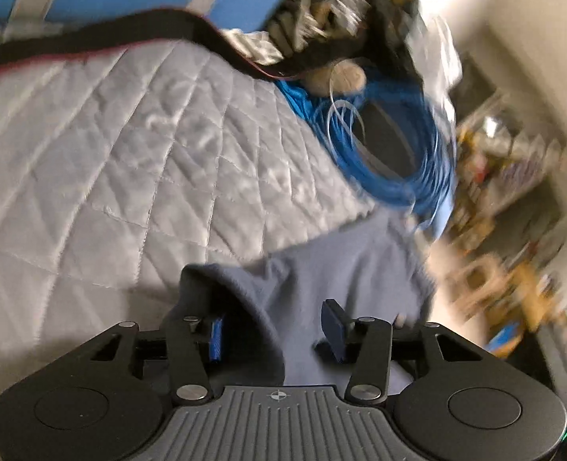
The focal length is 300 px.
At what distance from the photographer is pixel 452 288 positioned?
208.5 centimetres

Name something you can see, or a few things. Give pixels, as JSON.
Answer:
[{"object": "blue cable coil", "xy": [395, 157]}]

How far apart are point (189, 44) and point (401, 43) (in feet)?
1.694

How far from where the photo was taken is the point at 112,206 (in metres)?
0.154

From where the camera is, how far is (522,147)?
2421 mm

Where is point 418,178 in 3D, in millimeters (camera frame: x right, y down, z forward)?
(258, -100, 515)

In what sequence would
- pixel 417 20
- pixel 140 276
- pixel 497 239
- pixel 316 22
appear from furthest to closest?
pixel 497 239 > pixel 417 20 > pixel 316 22 > pixel 140 276

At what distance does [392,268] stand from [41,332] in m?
0.322

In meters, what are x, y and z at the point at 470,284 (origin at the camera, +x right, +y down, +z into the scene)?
(1.499, 0.424, 1.984)

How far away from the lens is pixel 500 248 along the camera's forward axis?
2795 mm

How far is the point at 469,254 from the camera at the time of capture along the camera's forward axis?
2.975m

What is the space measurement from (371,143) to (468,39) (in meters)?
4.046

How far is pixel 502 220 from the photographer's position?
277.8cm

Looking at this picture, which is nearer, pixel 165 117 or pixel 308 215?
pixel 165 117

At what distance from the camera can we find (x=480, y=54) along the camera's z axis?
279.3 cm

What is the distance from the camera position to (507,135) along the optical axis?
2597 mm

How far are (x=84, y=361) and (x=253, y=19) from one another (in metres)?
0.500

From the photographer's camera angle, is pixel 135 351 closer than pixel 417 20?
Yes
